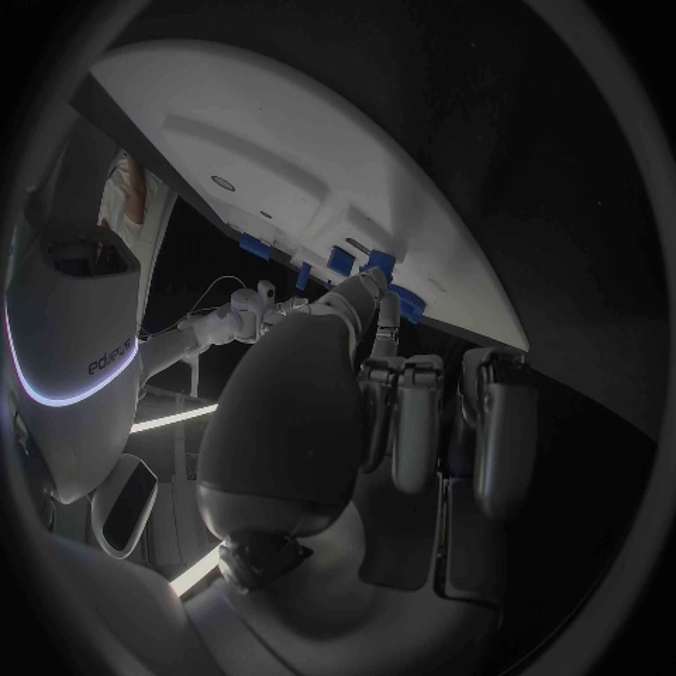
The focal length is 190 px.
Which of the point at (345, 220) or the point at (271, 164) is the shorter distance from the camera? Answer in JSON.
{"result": "point at (271, 164)"}

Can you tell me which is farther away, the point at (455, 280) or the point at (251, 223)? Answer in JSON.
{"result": "point at (251, 223)"}

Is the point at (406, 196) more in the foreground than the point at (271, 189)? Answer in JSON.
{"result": true}

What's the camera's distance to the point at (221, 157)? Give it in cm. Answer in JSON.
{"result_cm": 8.2}

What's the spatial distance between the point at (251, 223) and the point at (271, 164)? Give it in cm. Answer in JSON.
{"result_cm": 15.3}

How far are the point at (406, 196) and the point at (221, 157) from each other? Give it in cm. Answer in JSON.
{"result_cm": 10.8}

